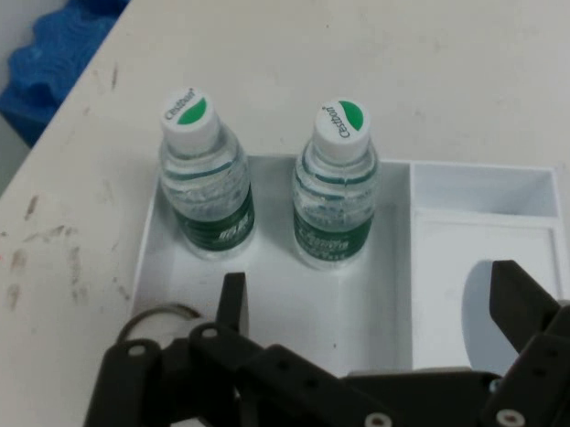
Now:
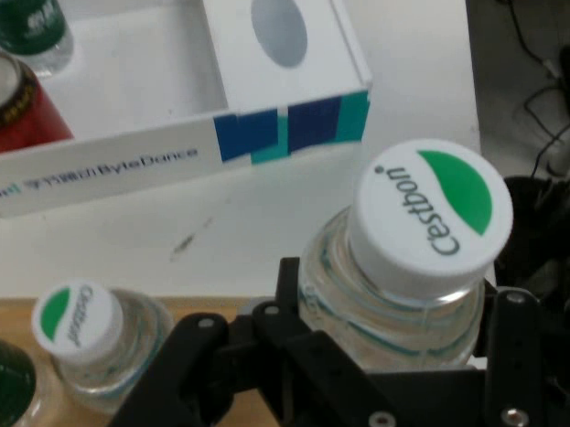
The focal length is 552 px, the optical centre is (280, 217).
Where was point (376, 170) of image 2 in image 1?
moved
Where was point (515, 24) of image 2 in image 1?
out of view
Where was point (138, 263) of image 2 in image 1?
out of view
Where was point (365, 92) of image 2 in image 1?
out of view
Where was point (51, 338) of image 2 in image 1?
out of view
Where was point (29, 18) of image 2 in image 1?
[223, 232]
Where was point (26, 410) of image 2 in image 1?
out of view
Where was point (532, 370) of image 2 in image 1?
on the gripper
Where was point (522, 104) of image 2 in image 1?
out of view
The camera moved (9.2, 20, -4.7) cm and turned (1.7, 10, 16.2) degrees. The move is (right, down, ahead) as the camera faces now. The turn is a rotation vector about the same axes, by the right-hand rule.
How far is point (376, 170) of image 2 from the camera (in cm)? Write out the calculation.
Same point in image 1: it moved, so can't triangulate
Depth by eye ≈ 13.6 cm
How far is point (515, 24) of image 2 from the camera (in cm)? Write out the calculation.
Same point in image 1: out of view, so can't triangulate
Depth by eye ≈ 127.5 cm
